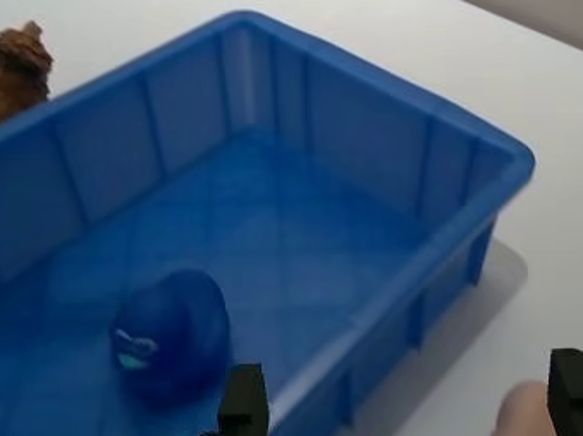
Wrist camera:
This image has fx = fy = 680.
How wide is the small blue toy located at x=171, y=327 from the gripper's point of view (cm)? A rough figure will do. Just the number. 5
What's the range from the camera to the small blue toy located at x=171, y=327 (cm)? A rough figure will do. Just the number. 24
